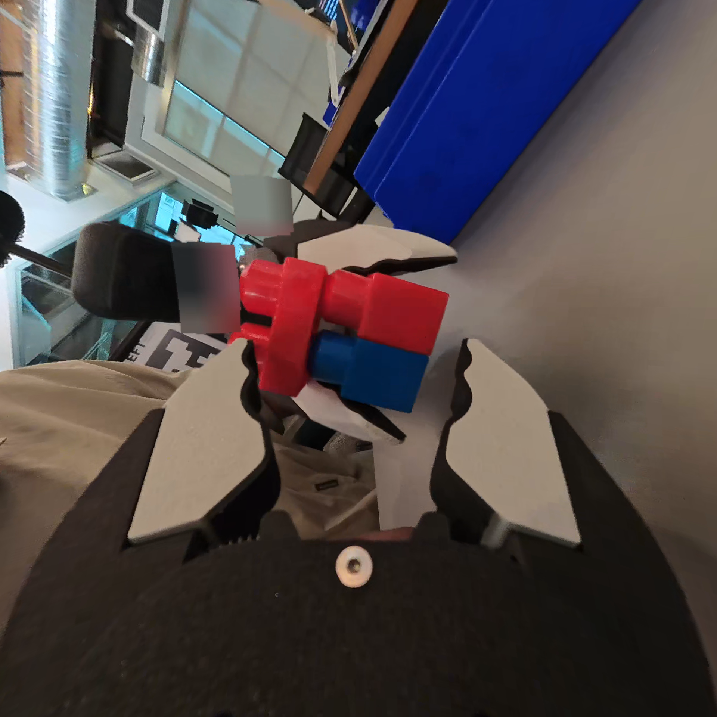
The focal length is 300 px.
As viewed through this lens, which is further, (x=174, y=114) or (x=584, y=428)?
(x=174, y=114)

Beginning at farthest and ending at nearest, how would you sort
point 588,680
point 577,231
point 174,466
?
point 577,231
point 174,466
point 588,680

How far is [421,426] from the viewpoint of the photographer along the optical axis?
0.253 metres

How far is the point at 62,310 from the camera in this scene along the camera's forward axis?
11.023 feet

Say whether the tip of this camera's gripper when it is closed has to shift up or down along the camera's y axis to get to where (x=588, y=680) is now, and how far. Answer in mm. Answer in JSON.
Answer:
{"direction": "down", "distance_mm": 51}

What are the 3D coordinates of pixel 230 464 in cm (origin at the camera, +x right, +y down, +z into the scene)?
(-3.0, 2.5, 7.0)

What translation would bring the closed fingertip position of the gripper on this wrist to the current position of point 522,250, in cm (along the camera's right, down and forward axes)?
(13.0, -7.6, 9.4)

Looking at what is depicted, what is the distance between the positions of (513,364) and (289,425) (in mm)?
395

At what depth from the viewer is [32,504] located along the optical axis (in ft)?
0.860

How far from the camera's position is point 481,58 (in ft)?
0.782

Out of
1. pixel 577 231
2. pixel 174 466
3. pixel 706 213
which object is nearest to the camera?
pixel 174 466

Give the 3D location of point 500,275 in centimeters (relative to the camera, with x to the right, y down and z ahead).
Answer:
(11.7, -6.9, 24.8)

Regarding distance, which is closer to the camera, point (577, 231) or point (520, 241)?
point (577, 231)

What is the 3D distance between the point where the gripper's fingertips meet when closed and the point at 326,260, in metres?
0.055

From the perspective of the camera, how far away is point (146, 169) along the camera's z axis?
412.2 centimetres

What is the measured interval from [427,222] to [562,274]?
6.19 inches

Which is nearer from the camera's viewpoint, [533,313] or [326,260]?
[326,260]

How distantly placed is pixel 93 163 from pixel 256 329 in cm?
511.6

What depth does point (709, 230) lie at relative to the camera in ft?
0.459

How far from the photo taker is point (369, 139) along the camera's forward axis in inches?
29.40

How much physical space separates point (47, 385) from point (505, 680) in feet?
1.514

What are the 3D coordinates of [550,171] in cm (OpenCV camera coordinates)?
(15.7, -15.3, 24.7)

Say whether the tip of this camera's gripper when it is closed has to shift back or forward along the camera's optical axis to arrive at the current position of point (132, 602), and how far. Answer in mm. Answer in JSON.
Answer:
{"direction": "back", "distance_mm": 95}

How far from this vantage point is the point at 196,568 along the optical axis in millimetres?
49

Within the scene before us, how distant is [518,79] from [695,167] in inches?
6.70

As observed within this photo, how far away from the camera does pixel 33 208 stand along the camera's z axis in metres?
2.741

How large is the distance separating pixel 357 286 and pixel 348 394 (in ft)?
0.173
